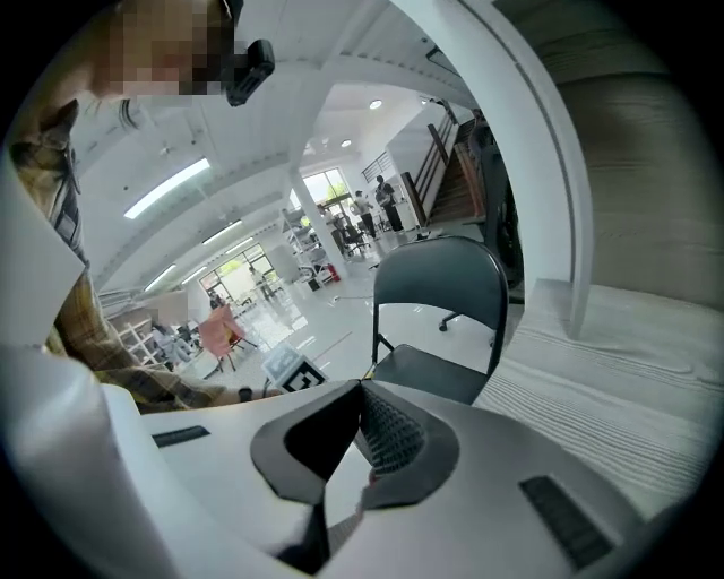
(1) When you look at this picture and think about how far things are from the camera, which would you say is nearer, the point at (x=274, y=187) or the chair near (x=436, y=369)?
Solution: chair near (x=436, y=369)
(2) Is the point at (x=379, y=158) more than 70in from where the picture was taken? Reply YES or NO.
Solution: YES.
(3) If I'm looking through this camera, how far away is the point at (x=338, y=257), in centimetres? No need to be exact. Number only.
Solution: 347
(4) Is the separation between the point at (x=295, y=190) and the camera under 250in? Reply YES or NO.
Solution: YES.
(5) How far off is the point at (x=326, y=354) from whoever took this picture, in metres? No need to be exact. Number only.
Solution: 1.64
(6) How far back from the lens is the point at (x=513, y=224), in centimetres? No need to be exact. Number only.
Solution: 72
